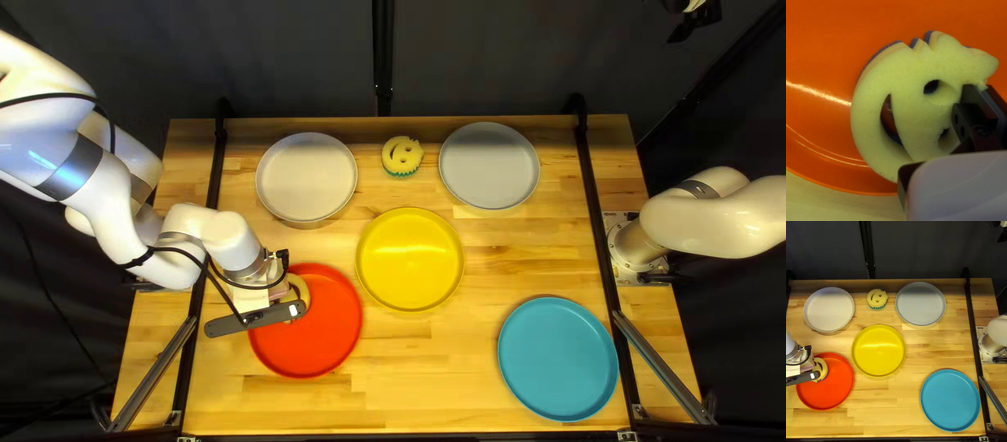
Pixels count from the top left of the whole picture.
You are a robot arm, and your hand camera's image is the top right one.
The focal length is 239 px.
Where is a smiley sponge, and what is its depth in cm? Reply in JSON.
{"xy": [920, 68], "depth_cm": 14.7}
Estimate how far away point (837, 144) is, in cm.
20.3
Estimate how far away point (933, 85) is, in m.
0.166
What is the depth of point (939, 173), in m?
0.073
